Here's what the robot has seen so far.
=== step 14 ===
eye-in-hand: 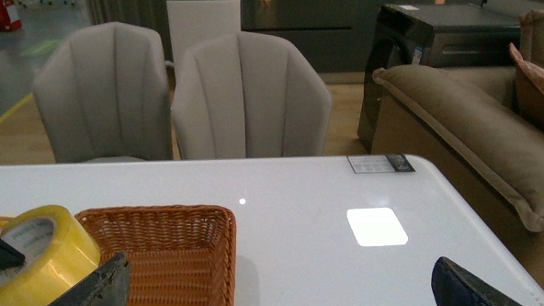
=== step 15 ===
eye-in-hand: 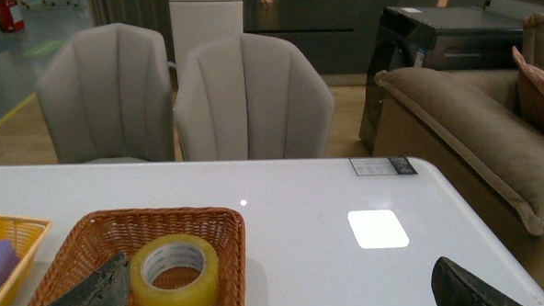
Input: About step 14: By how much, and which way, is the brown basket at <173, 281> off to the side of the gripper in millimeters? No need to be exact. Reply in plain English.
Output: Just about 117 millimeters left.
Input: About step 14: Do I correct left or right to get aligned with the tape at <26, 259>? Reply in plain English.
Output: From what I can see, left.
